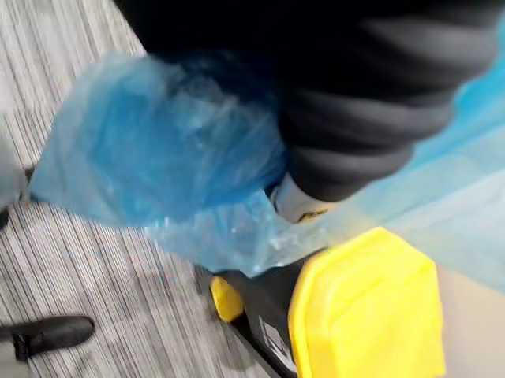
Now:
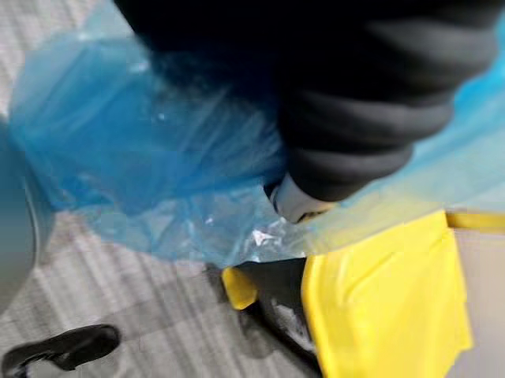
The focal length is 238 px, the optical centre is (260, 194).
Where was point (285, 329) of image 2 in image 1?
[269, 347]
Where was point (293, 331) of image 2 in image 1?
[277, 350]
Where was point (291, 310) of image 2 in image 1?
[277, 330]
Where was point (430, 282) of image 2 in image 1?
[411, 312]
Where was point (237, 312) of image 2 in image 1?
[222, 322]
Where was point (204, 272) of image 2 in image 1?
[193, 280]
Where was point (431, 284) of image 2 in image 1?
[412, 314]
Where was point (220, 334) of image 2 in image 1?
[203, 343]
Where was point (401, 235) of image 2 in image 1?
[387, 266]
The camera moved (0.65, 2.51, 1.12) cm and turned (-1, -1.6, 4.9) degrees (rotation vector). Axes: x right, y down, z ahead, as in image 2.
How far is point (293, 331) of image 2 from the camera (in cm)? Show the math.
In image 1: (277, 350)
Lens distortion: small
Without the rotation = (277, 350) rotated by (1, 1.6, -4.9) degrees = (296, 342)
Parallax in y = 342 - 331 = 11 px
Pixels from centre = 342 - 194 = 148 px
Depth = (focal length × move down - pixels from centre × move ahead) / parallax = (238 × 2.51 - 148 × 1.12) / 11 = (597.38 - 165.76) / 11 = 431.62 / 11 = 39.2 cm
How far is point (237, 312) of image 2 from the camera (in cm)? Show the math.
In image 1: (222, 322)
Lens distortion: small
Without the rotation = (222, 322) rotated by (1, 1.6, -4.9) degrees = (240, 319)
Parallax in y = 319 - 312 = 7 px, too small to triangulate
Estimated depth ≈ 67.6 cm
